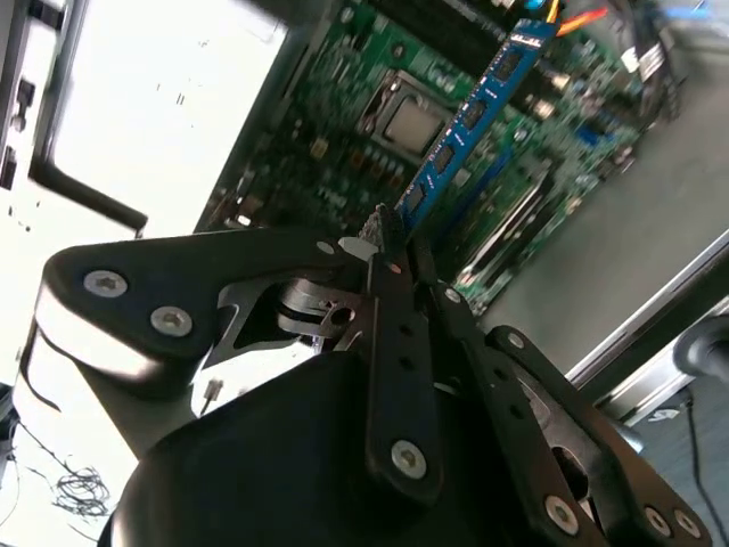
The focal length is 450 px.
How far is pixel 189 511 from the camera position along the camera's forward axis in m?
0.05

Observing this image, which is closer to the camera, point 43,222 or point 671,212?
point 43,222

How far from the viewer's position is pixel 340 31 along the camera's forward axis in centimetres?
31.7

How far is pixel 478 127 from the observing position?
0.15 m

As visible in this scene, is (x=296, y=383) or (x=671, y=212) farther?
(x=671, y=212)

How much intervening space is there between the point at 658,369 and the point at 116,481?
22.02 inches

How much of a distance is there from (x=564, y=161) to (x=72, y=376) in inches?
14.57

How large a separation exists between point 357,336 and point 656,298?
0.22 m

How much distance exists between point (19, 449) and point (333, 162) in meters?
1.93

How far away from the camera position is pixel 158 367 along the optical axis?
6.9 cm

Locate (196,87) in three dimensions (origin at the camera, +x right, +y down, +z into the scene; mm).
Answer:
(-75, -82, 202)

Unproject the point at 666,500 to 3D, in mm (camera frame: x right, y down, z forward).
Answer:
(59, 45, 87)

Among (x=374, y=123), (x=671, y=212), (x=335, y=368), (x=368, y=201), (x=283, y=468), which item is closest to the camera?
(x=283, y=468)

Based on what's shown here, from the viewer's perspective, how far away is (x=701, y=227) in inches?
10.41

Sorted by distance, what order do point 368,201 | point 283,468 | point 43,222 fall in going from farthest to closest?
point 368,201, point 43,222, point 283,468

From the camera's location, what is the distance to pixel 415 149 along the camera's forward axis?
35.3 centimetres

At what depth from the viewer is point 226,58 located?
19.7cm

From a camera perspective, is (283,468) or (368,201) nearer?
(283,468)

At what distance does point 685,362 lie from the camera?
47.7cm

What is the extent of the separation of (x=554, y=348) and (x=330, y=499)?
0.30 metres

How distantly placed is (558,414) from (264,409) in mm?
69

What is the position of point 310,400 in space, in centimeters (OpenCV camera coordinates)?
(-0.9, 2.2, 7.7)

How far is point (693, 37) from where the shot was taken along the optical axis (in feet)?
0.87
